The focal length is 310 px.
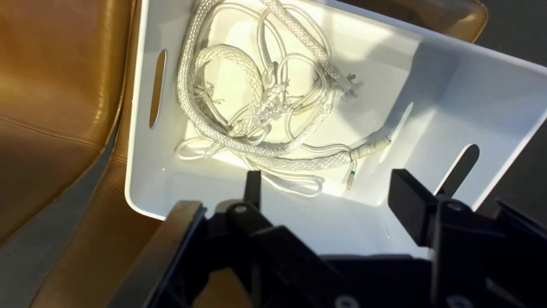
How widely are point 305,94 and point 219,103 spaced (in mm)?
132

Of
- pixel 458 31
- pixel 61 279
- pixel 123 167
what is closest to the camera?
pixel 61 279

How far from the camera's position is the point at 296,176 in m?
0.524

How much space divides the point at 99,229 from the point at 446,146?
0.477 metres

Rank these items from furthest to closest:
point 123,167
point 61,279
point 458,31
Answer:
point 123,167 → point 458,31 → point 61,279

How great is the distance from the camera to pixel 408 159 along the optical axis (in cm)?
49.0

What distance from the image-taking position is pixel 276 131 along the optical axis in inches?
19.38

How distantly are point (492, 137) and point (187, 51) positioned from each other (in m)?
0.376

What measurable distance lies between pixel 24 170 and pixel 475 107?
589 mm

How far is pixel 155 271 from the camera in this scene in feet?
0.293

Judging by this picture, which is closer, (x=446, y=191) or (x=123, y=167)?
(x=446, y=191)

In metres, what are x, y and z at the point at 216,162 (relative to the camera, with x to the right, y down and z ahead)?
(-0.094, 0.013, 0.516)

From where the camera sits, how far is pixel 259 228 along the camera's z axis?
10.5cm

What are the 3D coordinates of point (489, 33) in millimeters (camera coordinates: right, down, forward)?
(300, -167, 435)

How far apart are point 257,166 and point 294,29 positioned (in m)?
0.219

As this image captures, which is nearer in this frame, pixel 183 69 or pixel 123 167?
pixel 183 69

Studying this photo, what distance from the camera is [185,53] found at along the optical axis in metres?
0.413

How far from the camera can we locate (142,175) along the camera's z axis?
0.414 meters

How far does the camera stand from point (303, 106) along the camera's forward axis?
1.550 feet

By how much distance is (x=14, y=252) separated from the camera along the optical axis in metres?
0.505

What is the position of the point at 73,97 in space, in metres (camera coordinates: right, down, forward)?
(-0.304, -0.086, 0.478)

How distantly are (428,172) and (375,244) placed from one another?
12.9 centimetres
